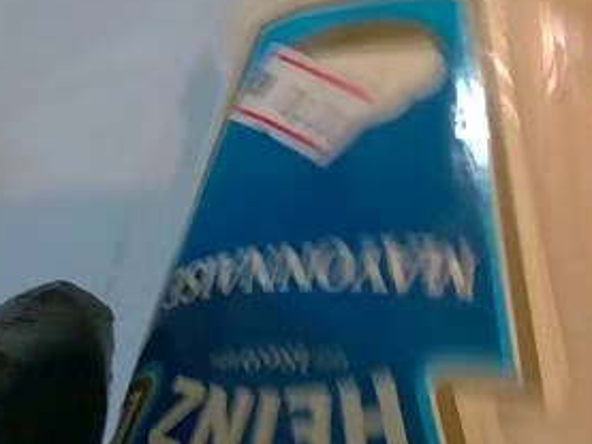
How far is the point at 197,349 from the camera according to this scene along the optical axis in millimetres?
81

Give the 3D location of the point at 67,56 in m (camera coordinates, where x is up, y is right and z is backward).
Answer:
(0.039, -0.053, -0.205)

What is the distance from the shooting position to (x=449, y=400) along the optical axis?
0.226ft

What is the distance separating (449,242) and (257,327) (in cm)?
1.9

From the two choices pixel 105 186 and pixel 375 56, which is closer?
pixel 375 56

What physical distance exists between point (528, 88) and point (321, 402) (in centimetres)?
3.9

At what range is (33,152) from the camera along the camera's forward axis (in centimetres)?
19.0

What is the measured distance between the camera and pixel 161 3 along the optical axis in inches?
7.94

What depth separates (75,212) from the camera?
0.175 m

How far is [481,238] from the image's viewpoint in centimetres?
7.7

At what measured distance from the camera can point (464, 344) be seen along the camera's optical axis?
0.071 meters

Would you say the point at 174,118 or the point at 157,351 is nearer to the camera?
the point at 157,351

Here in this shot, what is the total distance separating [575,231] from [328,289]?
2.4 centimetres

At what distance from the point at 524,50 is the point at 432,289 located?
31 millimetres

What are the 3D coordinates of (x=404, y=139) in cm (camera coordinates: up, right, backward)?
(0.8, 1.1, -8.5)

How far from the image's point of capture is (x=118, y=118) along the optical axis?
0.609 ft

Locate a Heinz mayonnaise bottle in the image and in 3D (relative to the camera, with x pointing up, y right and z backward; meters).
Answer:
[377,252], at (-0.003, 0.007, -0.078)

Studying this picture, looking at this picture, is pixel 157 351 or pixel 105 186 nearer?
pixel 157 351
